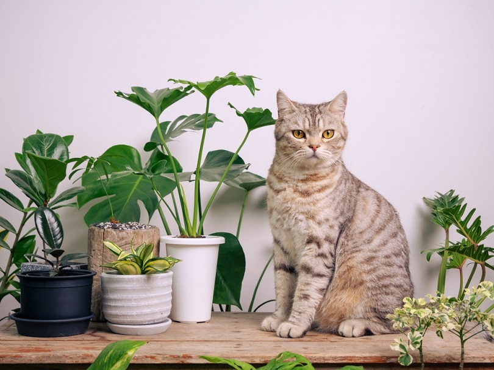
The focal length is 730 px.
the black plastic pot at pixel (54, 303) real width: 129 millimetres.
the tree stump planter at pixel (106, 255) z-depth: 1209 millimetres.
the white ceramic pot at pixel (193, 276) max extent: 143 millimetres.
the leafy plant sprig at pixel (138, 259) longest dimension: 121 millimetres.
the tree stump planter at pixel (106, 255) width (real): 123 millimetres.
